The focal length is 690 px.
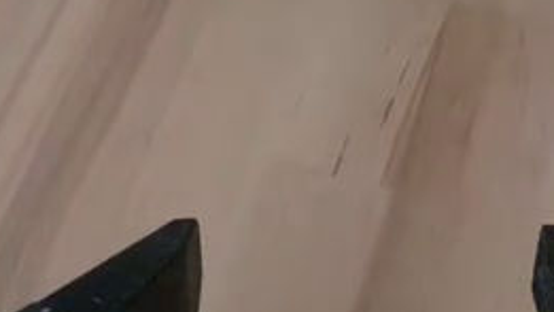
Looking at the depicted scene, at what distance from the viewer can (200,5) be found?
0.275 meters

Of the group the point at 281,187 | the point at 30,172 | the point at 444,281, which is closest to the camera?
the point at 444,281

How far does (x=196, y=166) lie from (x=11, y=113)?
0.285ft

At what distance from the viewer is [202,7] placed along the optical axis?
27.4cm

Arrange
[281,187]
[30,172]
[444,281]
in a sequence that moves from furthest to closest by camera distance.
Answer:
1. [30,172]
2. [281,187]
3. [444,281]

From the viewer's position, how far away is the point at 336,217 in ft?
0.745

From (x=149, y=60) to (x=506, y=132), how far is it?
0.138 meters

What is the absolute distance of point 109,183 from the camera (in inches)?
10.11

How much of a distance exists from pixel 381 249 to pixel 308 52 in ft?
0.260

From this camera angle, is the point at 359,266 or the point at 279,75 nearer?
the point at 359,266

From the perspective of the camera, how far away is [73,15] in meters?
0.292

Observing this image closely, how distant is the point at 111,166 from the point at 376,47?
0.351 feet

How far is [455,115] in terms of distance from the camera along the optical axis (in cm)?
22.8

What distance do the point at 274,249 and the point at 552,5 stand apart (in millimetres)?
128

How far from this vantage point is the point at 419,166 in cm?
22.5

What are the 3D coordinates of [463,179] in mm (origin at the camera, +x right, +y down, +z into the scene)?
(61, 7, 220)

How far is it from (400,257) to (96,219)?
0.110m

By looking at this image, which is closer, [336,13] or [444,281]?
[444,281]

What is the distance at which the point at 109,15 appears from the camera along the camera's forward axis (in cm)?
28.6

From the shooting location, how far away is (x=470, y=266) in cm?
20.9

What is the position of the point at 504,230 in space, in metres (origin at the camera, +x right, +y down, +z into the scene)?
(0.071, 0.023, 0.210)

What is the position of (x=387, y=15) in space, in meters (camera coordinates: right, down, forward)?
(0.041, -0.052, 0.249)
